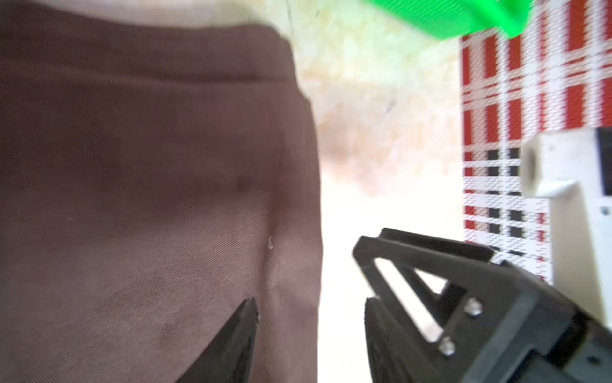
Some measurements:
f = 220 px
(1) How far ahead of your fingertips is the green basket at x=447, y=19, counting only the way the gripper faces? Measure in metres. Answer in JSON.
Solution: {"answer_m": 0.28}
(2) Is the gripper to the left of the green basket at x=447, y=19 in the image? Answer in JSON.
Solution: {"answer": true}
